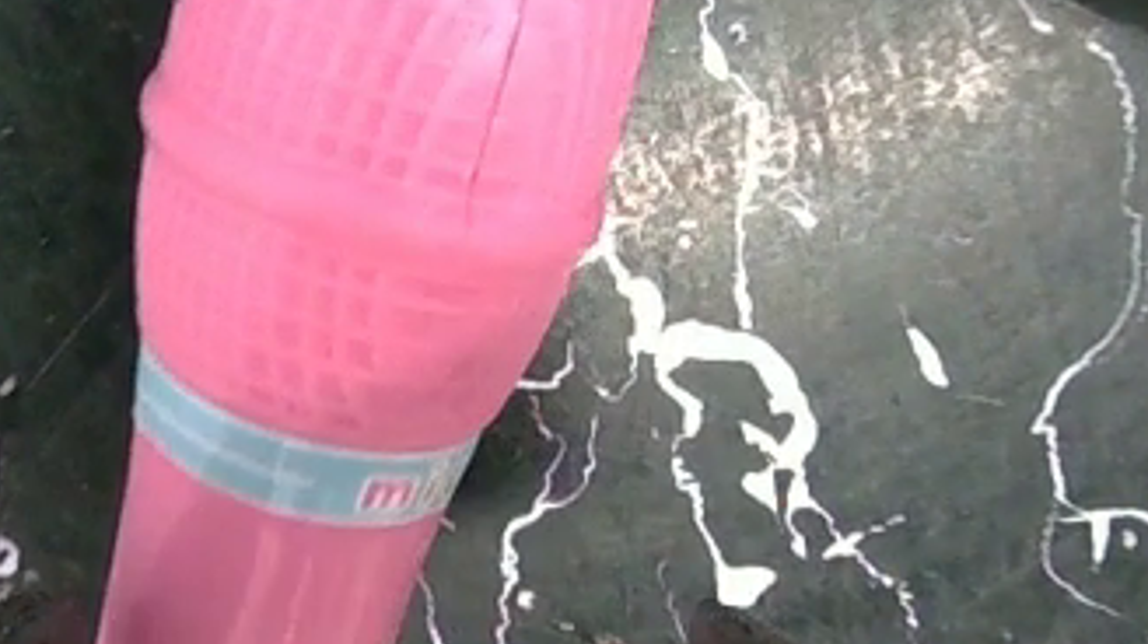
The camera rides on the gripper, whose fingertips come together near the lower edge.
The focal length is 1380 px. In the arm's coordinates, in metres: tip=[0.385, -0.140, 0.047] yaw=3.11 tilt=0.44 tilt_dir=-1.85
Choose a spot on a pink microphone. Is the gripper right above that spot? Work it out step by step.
Pink microphone: pixel (390, 92)
Where the gripper would land: (380, 630)
Error right in the picture ~ 0.000 m
Error up in the picture ~ 0.059 m
Picture right, in the arm's axes = (cos(yaw), sin(yaw)) = (cos(3.11), sin(3.11)) = (-1.000, 0.032)
Picture up, in the arm's axes = (-sin(yaw), cos(yaw)) = (-0.032, -1.000)
Move = error right * picture right + error up * picture up = 0.000 * (-1.000, 0.032) + 0.059 * (-0.032, -1.000) = (-0.002, -0.059) m
New position = tip + move = (0.385, -0.140) + (-0.002, -0.059) = (0.383, -0.199) m
Distance to move = sqrt((-0.002)**2 + (-0.059)**2) = 0.059 m
Lined up (within 0.02 m)? 0.059 >= 0.02, so no
